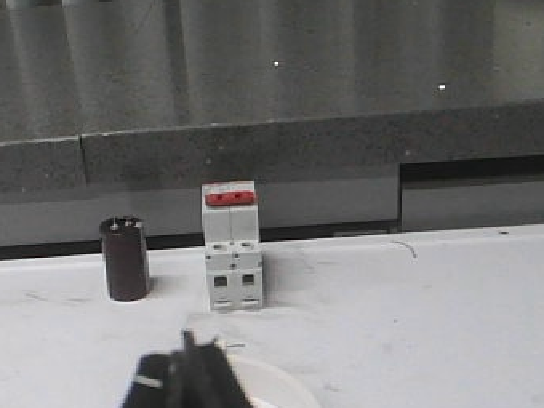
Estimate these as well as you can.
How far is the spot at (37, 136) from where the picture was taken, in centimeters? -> 55.6 cm.
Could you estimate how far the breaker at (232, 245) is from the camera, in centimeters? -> 50.2 cm.
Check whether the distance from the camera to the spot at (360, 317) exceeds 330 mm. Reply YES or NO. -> YES.
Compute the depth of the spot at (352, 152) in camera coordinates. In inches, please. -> 22.3 in.
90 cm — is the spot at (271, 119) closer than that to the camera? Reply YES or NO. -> YES.
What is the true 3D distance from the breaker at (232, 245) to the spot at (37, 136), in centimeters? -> 17.2 cm.
